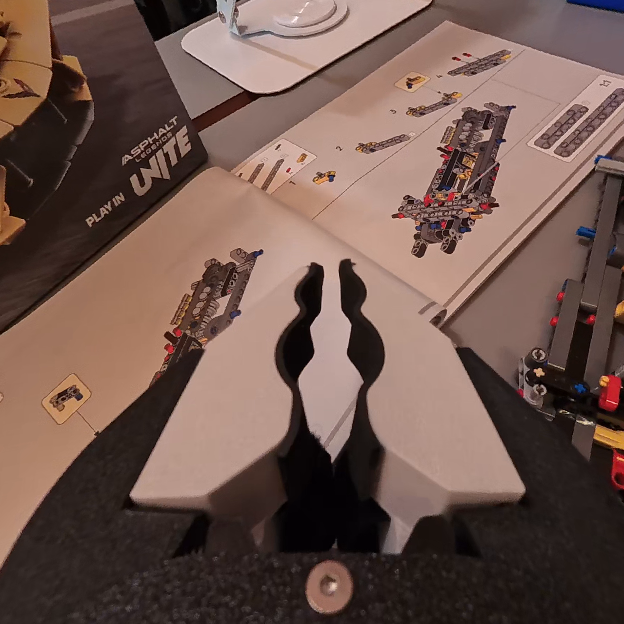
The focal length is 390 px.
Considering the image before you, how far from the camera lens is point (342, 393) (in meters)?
0.18

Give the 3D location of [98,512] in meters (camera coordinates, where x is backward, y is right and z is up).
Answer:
(-0.064, -0.033, -0.032)

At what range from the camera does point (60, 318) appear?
0.821 ft

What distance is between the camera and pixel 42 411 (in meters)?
0.22

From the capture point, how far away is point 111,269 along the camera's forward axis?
0.26 meters

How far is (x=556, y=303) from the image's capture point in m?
0.20

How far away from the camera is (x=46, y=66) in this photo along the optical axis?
20.8cm

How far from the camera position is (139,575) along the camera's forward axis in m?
0.05

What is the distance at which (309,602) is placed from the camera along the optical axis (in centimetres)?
4.8

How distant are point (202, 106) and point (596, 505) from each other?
38.7cm

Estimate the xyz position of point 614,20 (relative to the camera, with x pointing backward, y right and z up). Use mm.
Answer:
(-323, 261, 250)

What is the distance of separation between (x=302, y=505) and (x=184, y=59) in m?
0.42

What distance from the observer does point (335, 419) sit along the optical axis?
181mm

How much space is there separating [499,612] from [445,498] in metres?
0.02

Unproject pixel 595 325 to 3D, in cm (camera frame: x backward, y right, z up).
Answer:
(-18.1, 13.8, -0.7)
